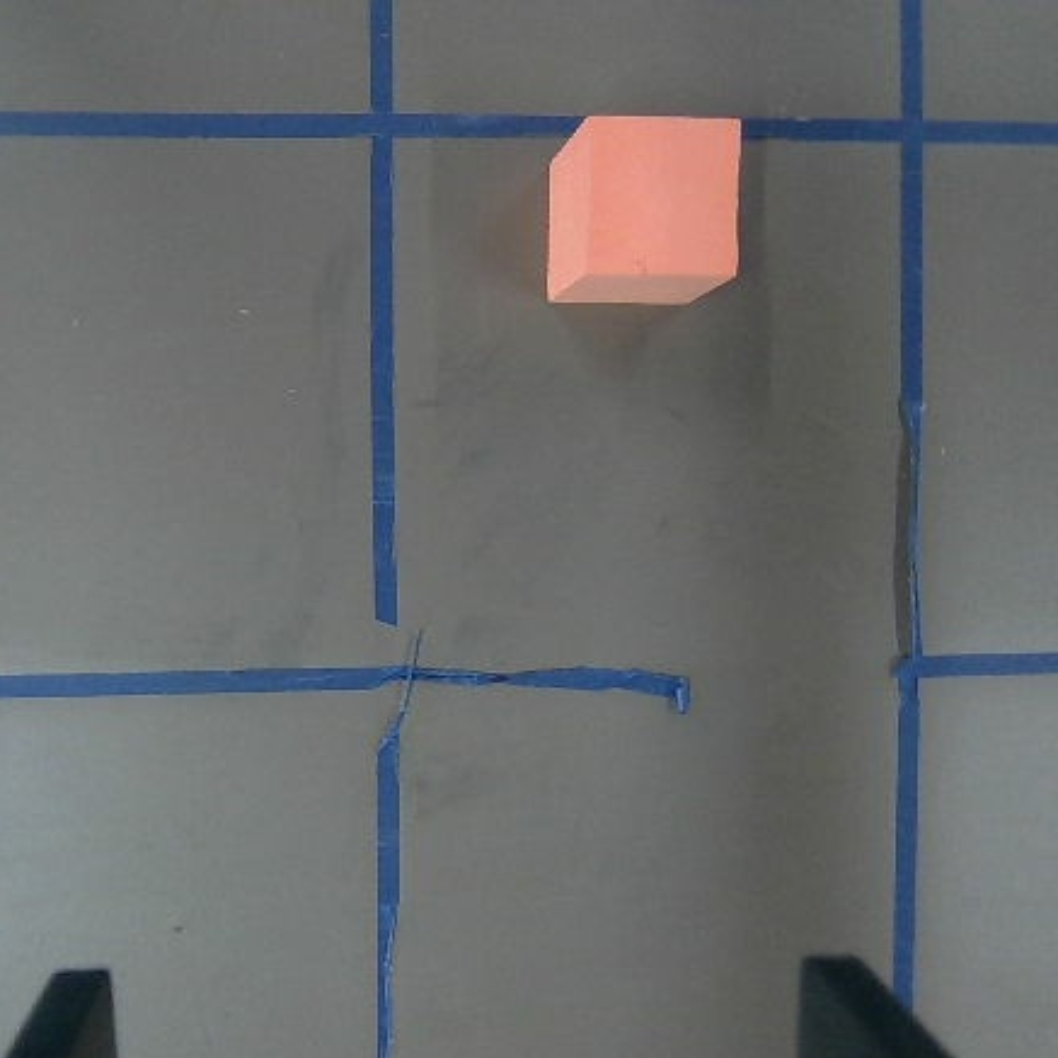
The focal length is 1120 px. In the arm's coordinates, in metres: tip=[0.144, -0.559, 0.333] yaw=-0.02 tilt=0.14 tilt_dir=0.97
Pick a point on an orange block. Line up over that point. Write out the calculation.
Orange block: pixel (642, 187)
Where the gripper would land: (345, 725)
Gap right in the picture ≈ 0.117 m
Gap up in the picture ≈ 0.209 m
Picture right, in the arm's axes = (cos(yaw), sin(yaw)) = (cos(-0.02), sin(-0.02)) = (1.000, -0.020)
Picture up, in the arm's axes = (-sin(yaw), cos(yaw)) = (0.020, 1.000)
Move = gap right · picture right + gap up · picture up = 0.117 · (1.000, -0.020) + 0.209 · (0.020, 1.000) = (0.121, 0.207) m
Target = tip + move = (0.144, -0.559) + (0.121, 0.207) = (0.265, -0.352) m
Length of the move = √(0.121² + 0.207²) = 0.240 m
Lined up already (within 0.02 m)? 0.240 ≥ 0.02, so no
